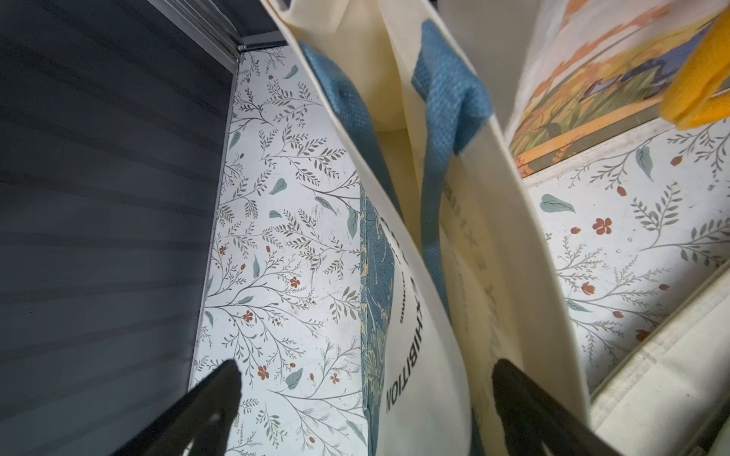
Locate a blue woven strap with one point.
(447, 98)

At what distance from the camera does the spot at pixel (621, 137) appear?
roughly 25.3 cm

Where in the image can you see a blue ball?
not in this picture

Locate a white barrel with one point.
not found

